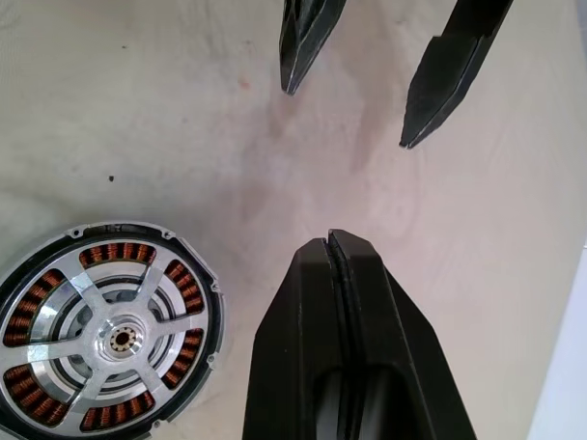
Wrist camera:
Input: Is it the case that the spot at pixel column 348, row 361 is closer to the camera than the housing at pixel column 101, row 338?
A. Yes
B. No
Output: A. Yes
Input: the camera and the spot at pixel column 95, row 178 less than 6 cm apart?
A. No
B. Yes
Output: A. No
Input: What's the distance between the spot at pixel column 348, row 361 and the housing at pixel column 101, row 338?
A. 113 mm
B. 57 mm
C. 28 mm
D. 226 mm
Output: A. 113 mm
